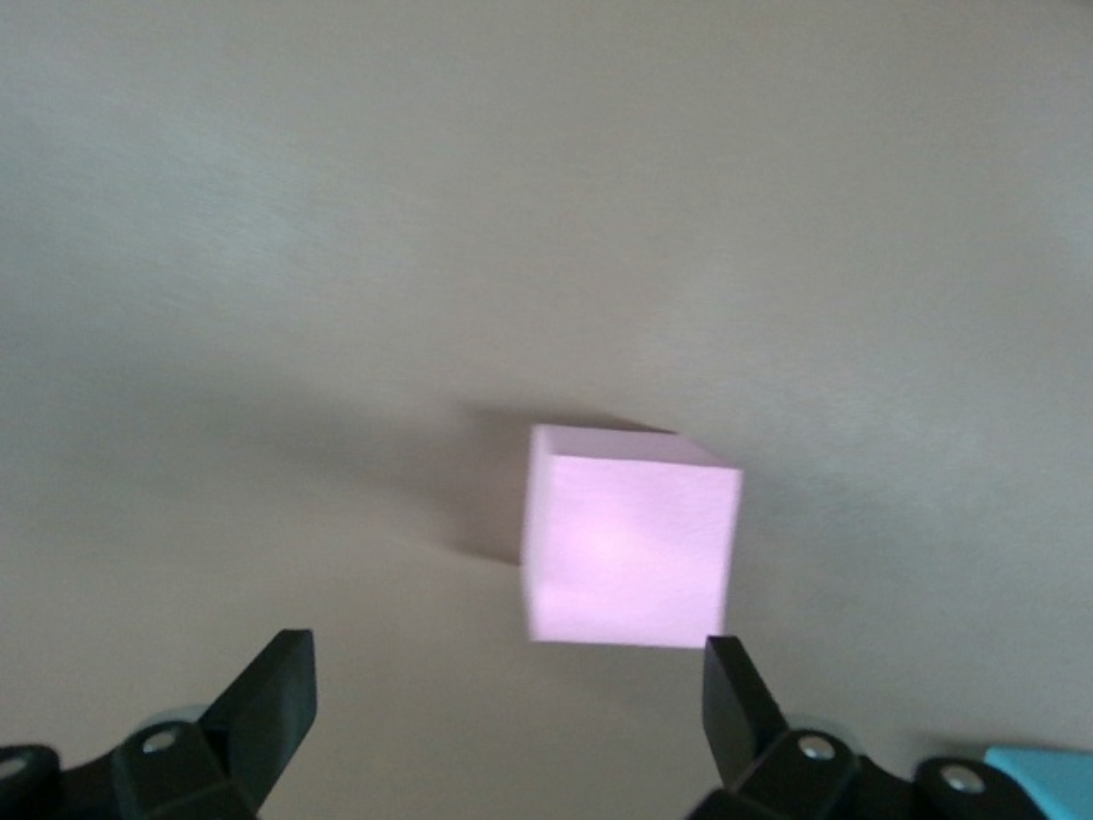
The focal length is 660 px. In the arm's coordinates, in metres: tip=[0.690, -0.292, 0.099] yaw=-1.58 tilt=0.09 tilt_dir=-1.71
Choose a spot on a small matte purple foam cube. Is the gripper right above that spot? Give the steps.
Small matte purple foam cube: at (632, 511)
Where the gripper would land: (503, 547)
Gap right in the image ≈ 0.039 m
Gap up in the image ≈ 0.029 m
Image right, in the arm's axes = (cos(yaw), sin(yaw)) = (cos(-1.58), sin(-1.58)) = (-0.009, -1.000)
Image up, in the arm's axes = (-sin(yaw), cos(yaw)) = (1.000, -0.009)
Move = gap right × image right + gap up × image up = 0.039 × (-0.009, -1.000) + 0.029 × (1.000, -0.009) = (0.029, -0.039) m
New position = tip + move = (0.690, -0.292) + (0.029, -0.039) = (0.719, -0.331) m
Distance to move = √(0.029² + (-0.039)²) = 0.049 m
Lined up (within 0.02 m)? 0.049 ≥ 0.02, so no
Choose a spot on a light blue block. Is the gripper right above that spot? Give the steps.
Light blue block: at (1056, 778)
Where the gripper would land: (503, 547)
Gap right in the image ≈ 0.232 m
Gap up in the image ≈ -0.107 m
Image right, in the arm's axes = (cos(yaw), sin(yaw)) = (cos(-1.58), sin(-1.58)) = (-0.009, -1.000)
Image up, in the arm's axes = (-sin(yaw), cos(yaw)) = (1.000, -0.009)
Move = gap right × image right + gap up × image up = 0.232 × (-0.009, -1.000) + (-0.107) × (1.000, -0.009) = (-0.109, -0.231) m
New position = tip + move = (0.690, -0.292) + (-0.109, -0.231) = (0.581, -0.523) m
Distance to move = √((-0.109)² + (-0.231)²) = 0.255 m
Lined up (within 0.02 m)? 0.255 ≥ 0.02, so no
